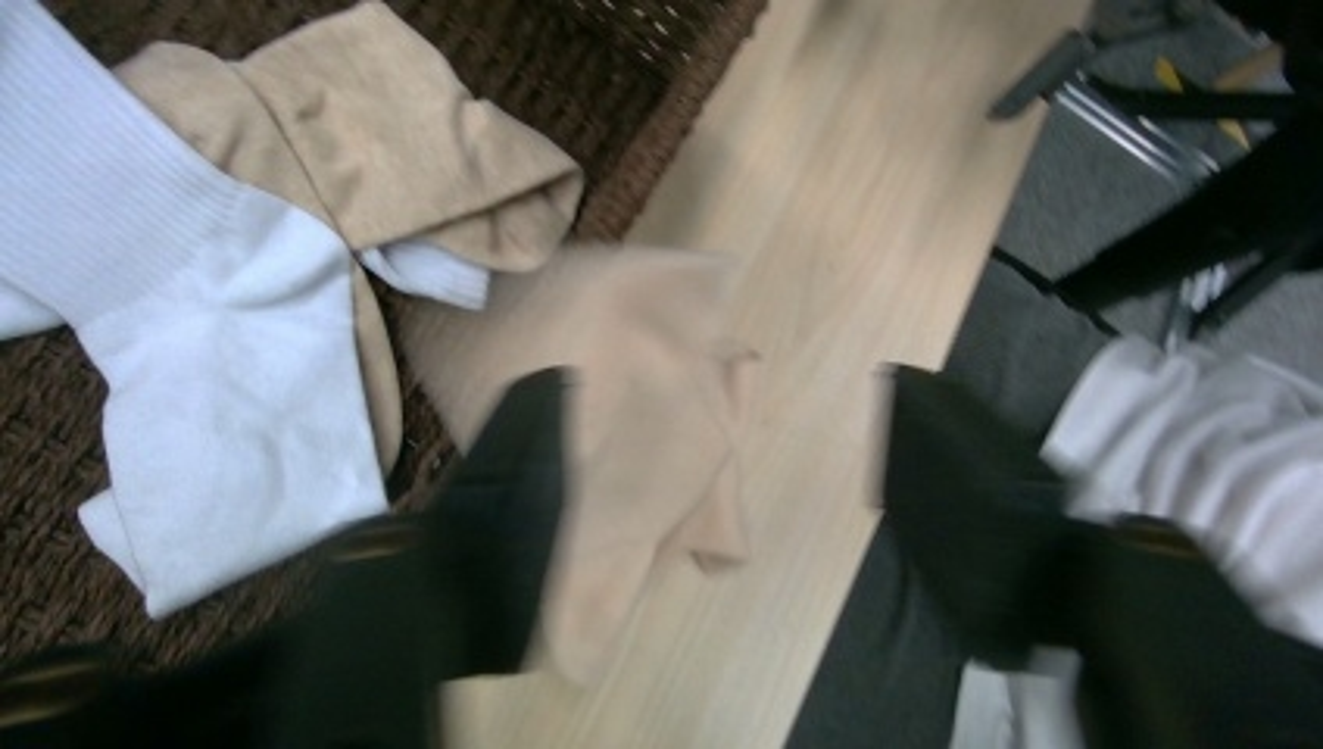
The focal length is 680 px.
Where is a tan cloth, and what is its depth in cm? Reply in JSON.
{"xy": [341, 120], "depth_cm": 24.4}
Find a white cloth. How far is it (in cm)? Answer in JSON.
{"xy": [191, 273], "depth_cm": 22.6}
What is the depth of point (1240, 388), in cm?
39.3
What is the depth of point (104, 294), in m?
0.22
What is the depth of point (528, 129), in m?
0.26
